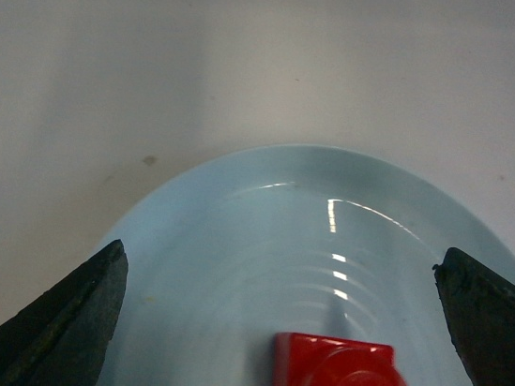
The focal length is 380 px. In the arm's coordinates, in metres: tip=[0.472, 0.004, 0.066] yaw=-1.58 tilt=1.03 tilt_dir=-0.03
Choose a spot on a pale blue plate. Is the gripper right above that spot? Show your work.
Pale blue plate: pixel (265, 241)
Where the gripper would land: (266, 292)
Offset right in the image ≈ 0.000 m
Offset up in the image ≈ 0.021 m
Image right, in the arm's axes = (cos(yaw), sin(yaw)) = (cos(-1.58), sin(-1.58)) = (-0.009, -1.000)
Image up, in the arm's axes = (-sin(yaw), cos(yaw)) = (1.000, -0.009)
Move = offset right × image right + offset up × image up = 0.000 × (-0.009, -1.000) + 0.021 × (1.000, -0.009) = (0.021, 0.000) m
Target = tip + move = (0.472, 0.004) + (0.021, 0.000) = (0.493, 0.004) m
Distance to move = √(0.021² + 0.000²) = 0.021 m
Lined up (within 0.02 m)? 0.021 ≥ 0.02, so no
